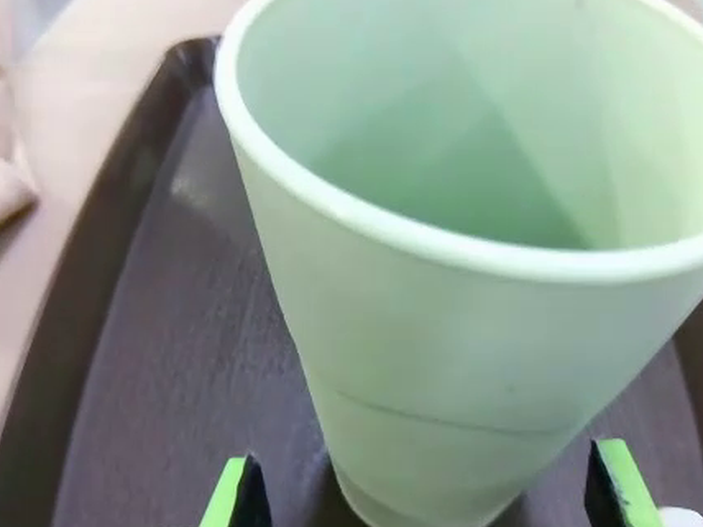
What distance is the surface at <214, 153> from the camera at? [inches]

roughly 12.5 in

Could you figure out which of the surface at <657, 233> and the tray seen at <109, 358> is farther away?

the tray seen at <109, 358>

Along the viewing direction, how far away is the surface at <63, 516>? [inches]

roughly 7.5 in

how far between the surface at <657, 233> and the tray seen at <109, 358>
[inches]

roughly 8.3 in

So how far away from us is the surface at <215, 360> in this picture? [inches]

roughly 9.2 in

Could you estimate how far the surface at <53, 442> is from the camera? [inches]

roughly 8.0 in

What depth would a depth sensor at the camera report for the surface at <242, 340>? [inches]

roughly 9.5 in

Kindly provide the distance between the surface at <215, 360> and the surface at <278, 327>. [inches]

roughly 1.1 in

